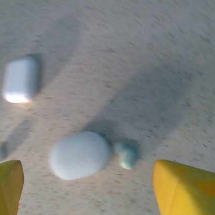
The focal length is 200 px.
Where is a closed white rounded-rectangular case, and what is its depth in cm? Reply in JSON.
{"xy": [21, 78], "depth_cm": 24.0}
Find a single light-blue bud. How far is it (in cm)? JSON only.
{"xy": [127, 154], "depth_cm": 18.9}
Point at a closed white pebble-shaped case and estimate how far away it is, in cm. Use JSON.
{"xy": [78, 154], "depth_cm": 18.6}
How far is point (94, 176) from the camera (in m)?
0.201
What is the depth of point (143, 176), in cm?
18.6
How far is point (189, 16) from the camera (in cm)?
21.3
